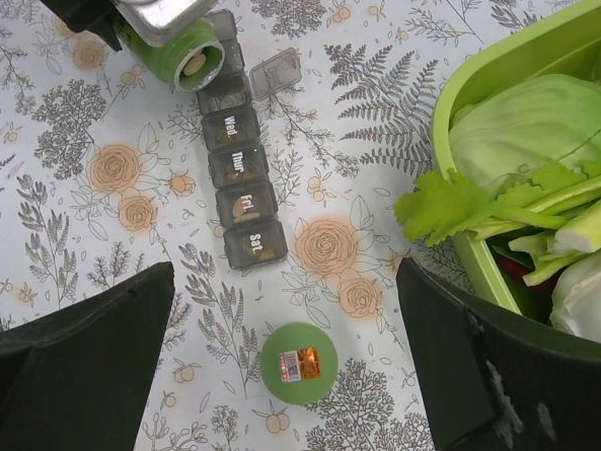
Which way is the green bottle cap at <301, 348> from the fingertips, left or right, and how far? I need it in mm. 9 to the right
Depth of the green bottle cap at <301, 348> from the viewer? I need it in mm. 250
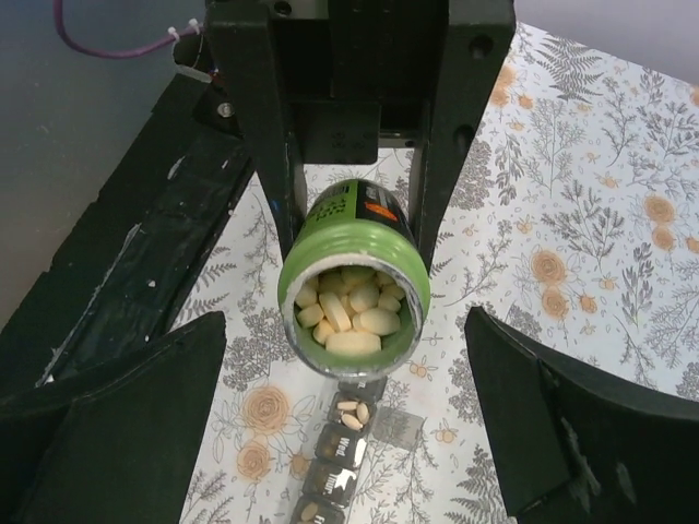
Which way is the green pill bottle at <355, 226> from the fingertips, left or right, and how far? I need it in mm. 3 to the right
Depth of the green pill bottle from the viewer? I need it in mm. 129
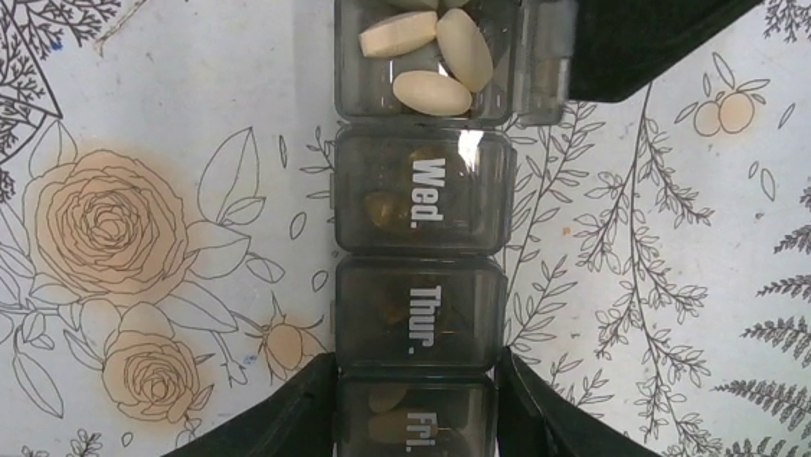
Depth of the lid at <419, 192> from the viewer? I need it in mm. 123
